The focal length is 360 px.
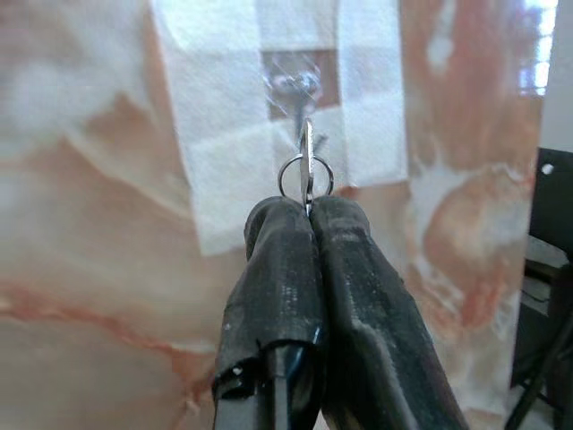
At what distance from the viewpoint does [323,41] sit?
5.58 inches

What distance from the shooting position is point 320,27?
0.140 meters

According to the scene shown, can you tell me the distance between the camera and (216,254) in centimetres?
13.8

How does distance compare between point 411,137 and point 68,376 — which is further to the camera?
point 411,137

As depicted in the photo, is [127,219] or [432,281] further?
[432,281]

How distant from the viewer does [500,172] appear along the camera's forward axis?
0.706 feet

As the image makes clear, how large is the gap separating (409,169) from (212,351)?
12.4cm

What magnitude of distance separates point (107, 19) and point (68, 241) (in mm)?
69

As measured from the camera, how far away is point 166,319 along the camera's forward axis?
13.3cm

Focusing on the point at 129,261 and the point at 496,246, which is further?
the point at 496,246

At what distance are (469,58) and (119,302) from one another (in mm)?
199

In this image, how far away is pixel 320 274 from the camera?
0.065 m

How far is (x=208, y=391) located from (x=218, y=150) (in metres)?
0.097

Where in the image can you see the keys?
(306, 171)

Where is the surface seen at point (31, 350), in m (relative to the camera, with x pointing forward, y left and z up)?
(0.115, 0.079, -0.044)

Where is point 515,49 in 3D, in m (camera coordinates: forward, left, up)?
(0.199, -0.132, 0.091)

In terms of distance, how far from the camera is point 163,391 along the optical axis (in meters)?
0.138

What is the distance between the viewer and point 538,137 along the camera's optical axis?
22.1cm
